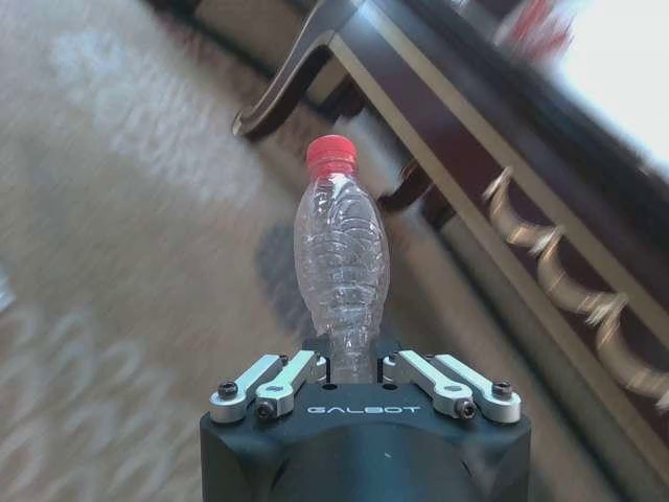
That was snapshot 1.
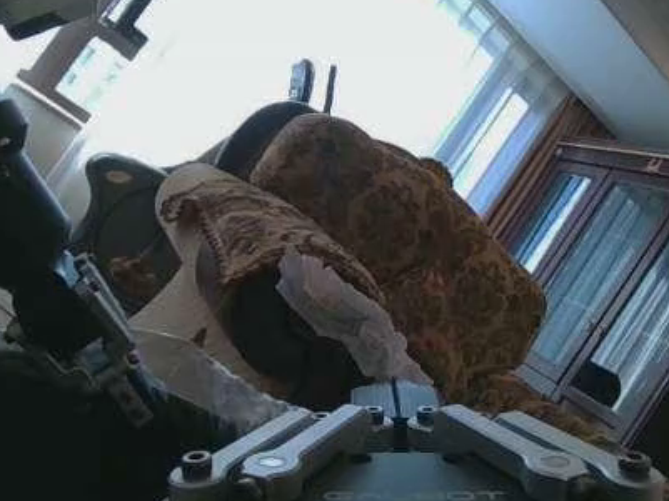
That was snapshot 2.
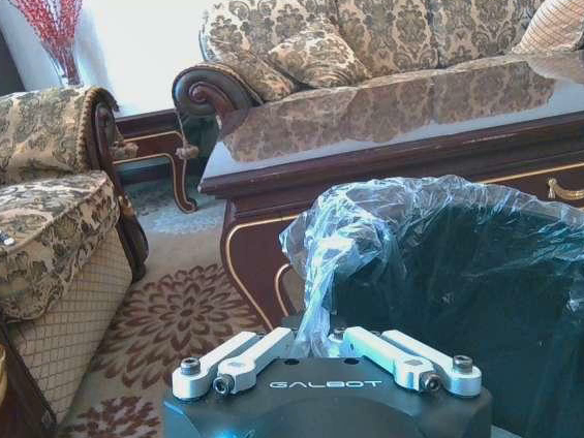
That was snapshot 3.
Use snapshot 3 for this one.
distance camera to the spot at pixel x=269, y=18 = 213.2 centimeters
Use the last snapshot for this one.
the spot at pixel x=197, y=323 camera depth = 113.2 centimeters
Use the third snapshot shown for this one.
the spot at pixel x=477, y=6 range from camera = 217.2 centimeters
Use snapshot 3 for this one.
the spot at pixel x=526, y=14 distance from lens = 219.4 centimeters
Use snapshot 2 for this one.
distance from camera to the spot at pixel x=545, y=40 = 345.5 centimeters
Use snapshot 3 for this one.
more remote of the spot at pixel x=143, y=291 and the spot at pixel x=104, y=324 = the spot at pixel x=143, y=291
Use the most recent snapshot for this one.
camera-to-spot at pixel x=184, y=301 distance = 124.8 centimeters
